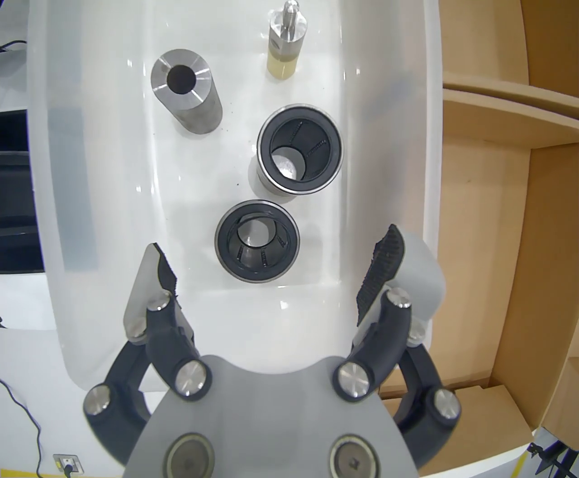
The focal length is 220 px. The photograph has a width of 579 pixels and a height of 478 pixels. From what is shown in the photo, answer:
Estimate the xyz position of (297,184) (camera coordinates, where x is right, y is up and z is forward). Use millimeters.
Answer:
(7, 28, 131)

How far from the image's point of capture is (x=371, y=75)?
154 mm

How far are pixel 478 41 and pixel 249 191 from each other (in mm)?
280

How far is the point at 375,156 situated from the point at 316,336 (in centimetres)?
18.2

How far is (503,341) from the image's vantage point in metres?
0.249

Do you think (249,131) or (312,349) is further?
(312,349)

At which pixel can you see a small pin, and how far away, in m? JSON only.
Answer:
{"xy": [285, 40], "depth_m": 0.140}

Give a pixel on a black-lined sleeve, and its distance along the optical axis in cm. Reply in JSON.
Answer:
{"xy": [257, 274], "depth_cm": 13.9}

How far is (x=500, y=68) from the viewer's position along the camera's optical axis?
202 mm

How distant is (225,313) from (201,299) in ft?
0.090

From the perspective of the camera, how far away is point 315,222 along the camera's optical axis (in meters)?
0.207

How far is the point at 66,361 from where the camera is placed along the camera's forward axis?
0.326 ft

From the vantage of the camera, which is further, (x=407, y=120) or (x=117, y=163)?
(x=117, y=163)

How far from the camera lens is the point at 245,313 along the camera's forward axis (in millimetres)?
213

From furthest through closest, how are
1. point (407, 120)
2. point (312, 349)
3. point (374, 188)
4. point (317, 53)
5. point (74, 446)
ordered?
point (74, 446)
point (312, 349)
point (317, 53)
point (374, 188)
point (407, 120)

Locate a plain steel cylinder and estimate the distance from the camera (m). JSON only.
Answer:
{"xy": [193, 104], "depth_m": 0.136}

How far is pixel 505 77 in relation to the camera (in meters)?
0.204

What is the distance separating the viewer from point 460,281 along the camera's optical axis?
23.2 cm

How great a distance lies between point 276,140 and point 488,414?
0.373 meters

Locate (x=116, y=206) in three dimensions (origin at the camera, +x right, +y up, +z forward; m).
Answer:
(-0.140, 0.020, 0.175)
